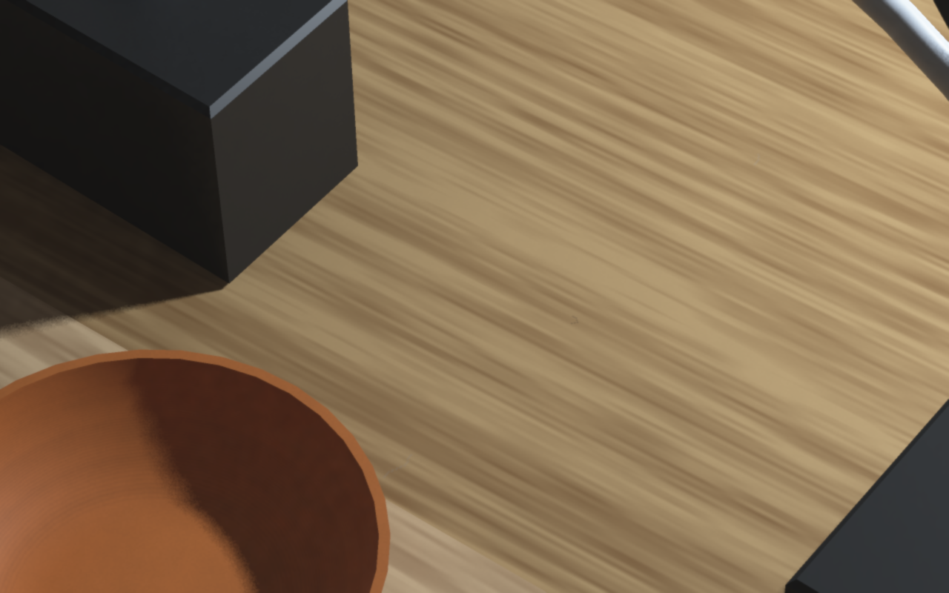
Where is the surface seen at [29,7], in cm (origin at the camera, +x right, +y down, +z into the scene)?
(-12.6, -8.2, 90.4)

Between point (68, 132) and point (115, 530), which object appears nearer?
point (115, 530)

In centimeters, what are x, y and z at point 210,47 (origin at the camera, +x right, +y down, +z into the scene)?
(-7.4, -7.0, 89.1)

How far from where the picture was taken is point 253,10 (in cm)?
90.1

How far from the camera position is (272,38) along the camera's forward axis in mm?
893

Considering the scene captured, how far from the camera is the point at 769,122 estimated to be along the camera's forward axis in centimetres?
97.0

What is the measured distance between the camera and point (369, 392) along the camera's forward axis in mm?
903

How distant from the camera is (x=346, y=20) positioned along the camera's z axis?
2.988 feet

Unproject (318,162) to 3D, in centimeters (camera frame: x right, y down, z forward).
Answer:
(-4.6, -3.9, 93.7)

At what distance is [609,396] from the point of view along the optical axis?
35.47 inches

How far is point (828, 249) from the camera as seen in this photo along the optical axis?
36.85 inches

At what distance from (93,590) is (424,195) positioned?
0.17 m

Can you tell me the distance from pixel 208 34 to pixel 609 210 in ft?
0.44

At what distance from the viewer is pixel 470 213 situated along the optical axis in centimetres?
94.8

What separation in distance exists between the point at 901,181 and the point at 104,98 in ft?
0.78

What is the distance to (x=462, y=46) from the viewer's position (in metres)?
0.99

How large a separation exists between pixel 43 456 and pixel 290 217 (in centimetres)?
11.5

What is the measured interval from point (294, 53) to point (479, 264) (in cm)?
8.7

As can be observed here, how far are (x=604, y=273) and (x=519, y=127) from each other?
0.06 meters

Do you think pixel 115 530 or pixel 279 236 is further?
pixel 279 236
